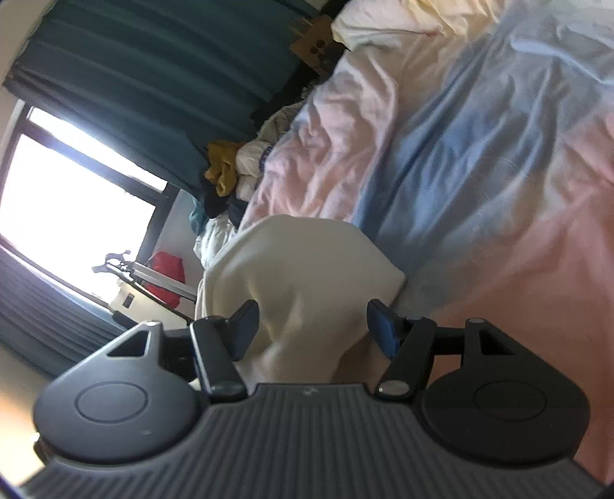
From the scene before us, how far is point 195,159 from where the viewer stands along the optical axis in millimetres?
1291

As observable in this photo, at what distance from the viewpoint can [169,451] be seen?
0.037 meters

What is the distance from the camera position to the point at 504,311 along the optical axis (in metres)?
0.136

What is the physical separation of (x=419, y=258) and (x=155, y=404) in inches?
7.84

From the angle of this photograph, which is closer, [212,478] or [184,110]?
[212,478]

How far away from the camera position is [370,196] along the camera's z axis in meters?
0.290

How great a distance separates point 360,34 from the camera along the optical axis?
47.9 centimetres

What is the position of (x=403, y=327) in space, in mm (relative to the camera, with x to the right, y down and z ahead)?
(33, 31, 97)

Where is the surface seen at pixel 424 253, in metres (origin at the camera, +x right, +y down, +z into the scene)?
(0.085, 0.008, 0.206)

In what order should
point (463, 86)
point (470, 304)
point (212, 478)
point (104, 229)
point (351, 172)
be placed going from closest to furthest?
point (212, 478)
point (470, 304)
point (463, 86)
point (351, 172)
point (104, 229)

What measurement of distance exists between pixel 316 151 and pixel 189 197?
4.205 ft

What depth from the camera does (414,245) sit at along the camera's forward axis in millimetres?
221

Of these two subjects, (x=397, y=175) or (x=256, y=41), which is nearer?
(x=397, y=175)

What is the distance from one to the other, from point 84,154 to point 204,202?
3.438ft

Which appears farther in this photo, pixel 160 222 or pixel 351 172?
pixel 160 222

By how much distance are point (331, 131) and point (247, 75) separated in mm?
1179

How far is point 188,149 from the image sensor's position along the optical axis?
1273 millimetres

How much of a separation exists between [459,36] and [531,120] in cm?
21.2

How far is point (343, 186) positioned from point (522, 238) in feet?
0.769

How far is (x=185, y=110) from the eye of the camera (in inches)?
48.87

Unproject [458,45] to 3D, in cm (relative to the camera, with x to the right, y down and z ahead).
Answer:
(18.7, -25.3, 26.7)

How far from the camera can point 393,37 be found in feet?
1.278

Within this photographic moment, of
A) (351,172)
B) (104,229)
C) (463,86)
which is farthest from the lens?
(104,229)
